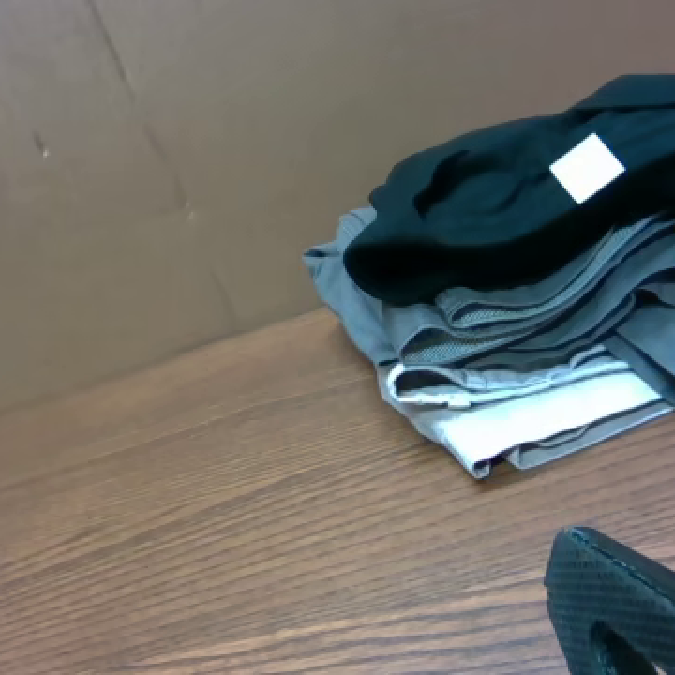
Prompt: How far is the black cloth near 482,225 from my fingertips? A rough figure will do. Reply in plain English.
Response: Around 27 cm to the black cloth near 482,225.

